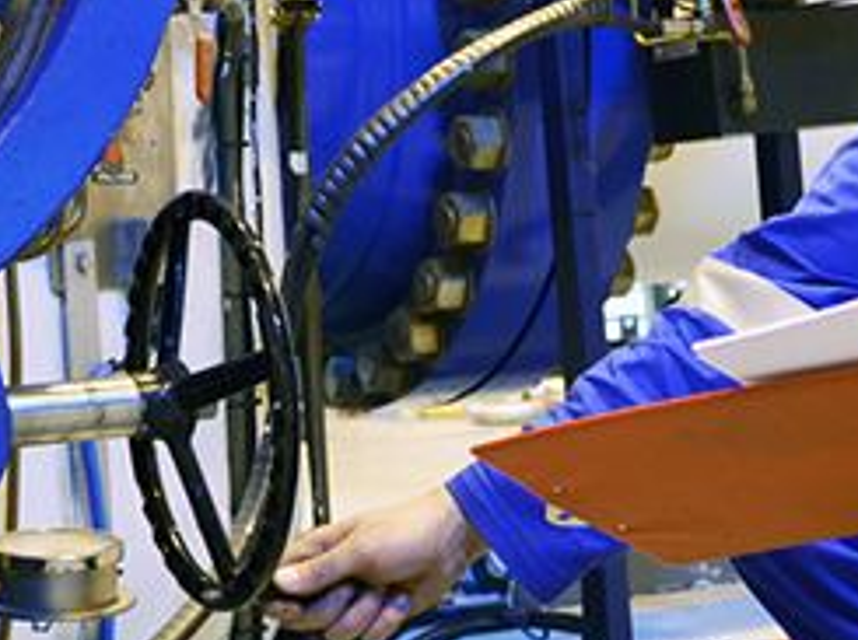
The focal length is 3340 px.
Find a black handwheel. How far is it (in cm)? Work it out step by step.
Pixel: (201, 393)
Edge pixels: (190, 194), (232, 610)
Size in the image = sqrt((232 - 190)**2 + (610 - 194)**2) = 418 px
True size ~ 26.5 cm
Depth = focal length * true size / size in the image = 3340 * 26.5 / 418 = 211.7 cm
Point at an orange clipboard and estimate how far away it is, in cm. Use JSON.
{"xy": [828, 456], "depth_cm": 181.2}
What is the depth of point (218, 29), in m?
2.76
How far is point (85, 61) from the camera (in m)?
2.00
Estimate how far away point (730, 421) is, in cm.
178.6
